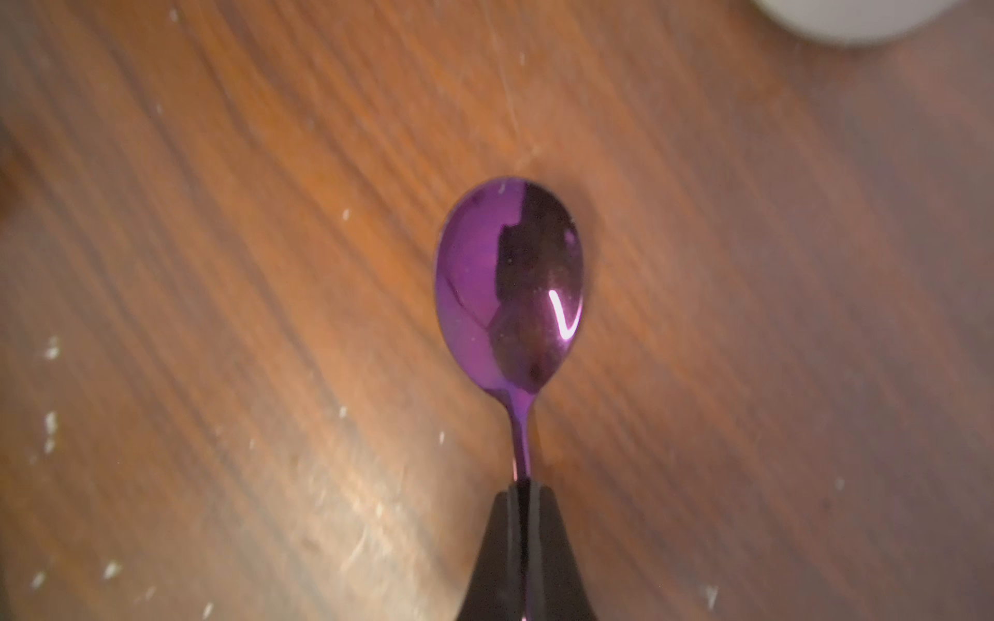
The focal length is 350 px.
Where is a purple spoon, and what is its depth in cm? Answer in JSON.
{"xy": [509, 260], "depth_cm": 9.5}
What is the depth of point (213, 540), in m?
0.103
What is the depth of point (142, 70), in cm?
10.9
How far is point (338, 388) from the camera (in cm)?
10.2
